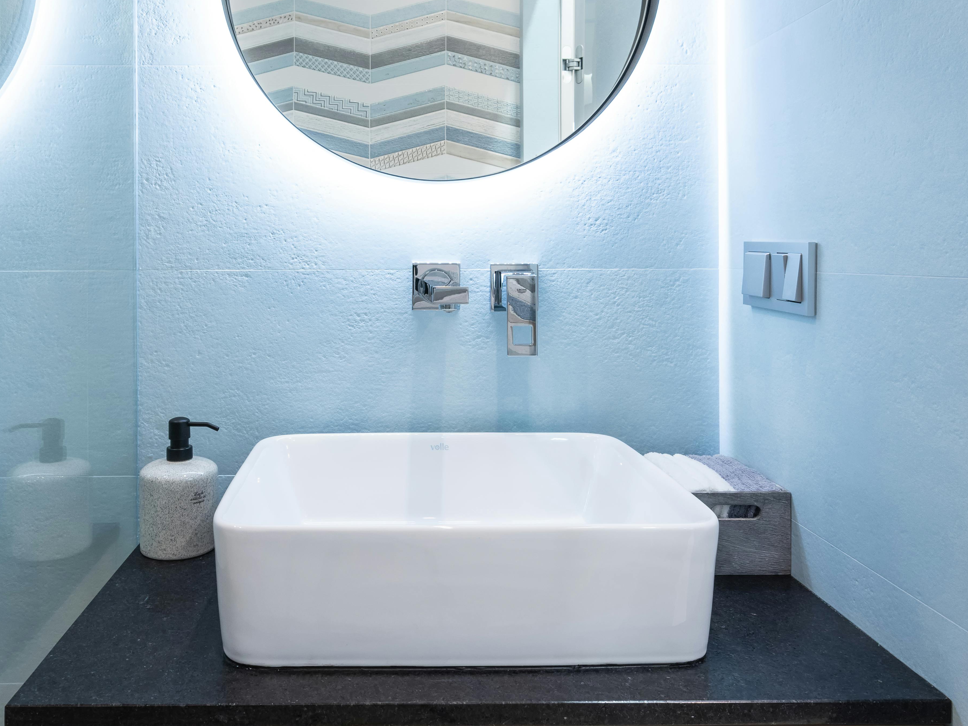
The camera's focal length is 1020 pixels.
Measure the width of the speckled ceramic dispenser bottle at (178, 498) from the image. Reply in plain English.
Approximately 8.5 cm.
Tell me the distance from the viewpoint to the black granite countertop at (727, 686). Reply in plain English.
Roughly 88.1 cm.
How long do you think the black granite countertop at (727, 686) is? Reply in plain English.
I'd say 79.1 cm.
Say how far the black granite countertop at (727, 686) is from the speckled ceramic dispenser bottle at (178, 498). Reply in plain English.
I get 62.4 cm.
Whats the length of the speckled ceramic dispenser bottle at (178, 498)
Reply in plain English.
Looks like 16.3 cm.
